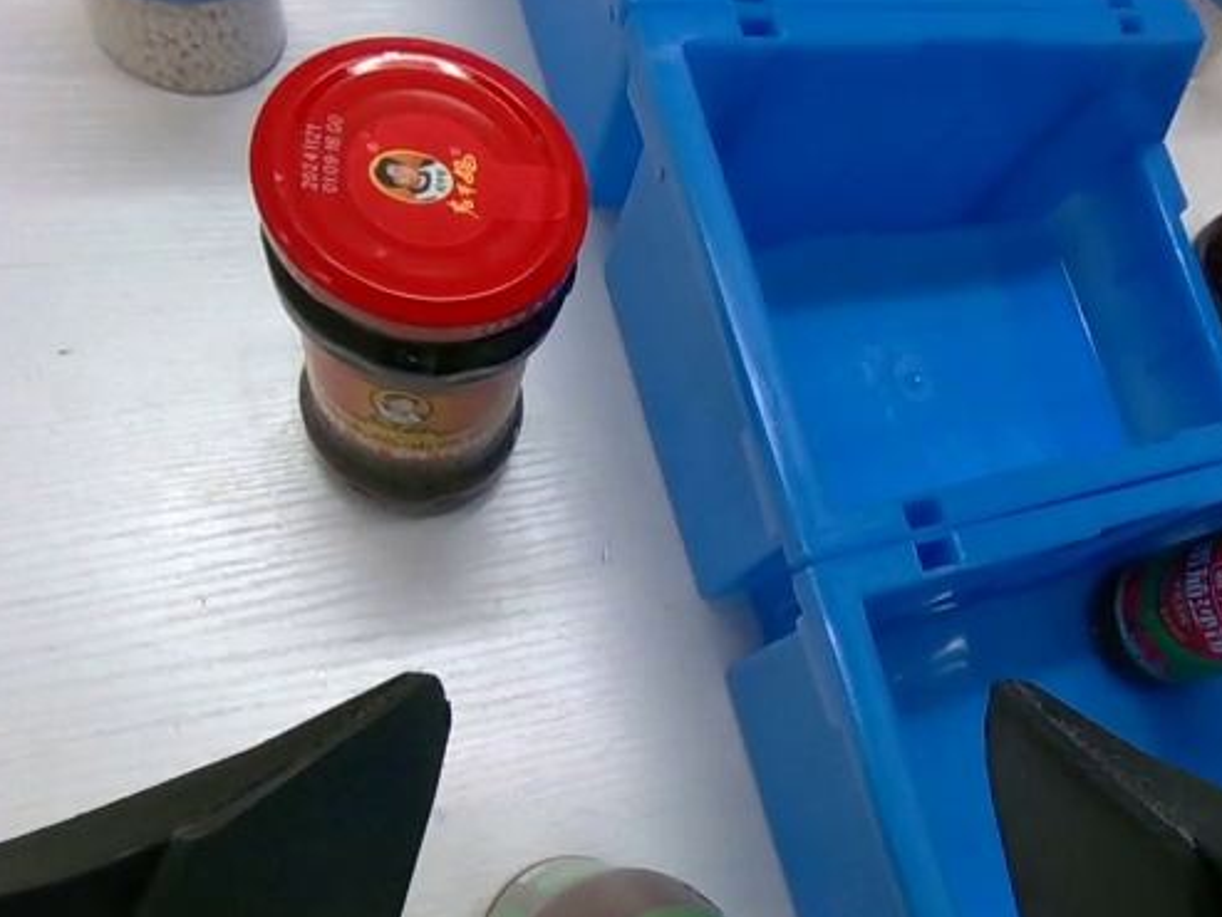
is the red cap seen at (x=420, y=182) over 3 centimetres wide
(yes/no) yes
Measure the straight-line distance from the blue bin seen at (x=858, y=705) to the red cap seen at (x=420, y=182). about 14.6 centimetres
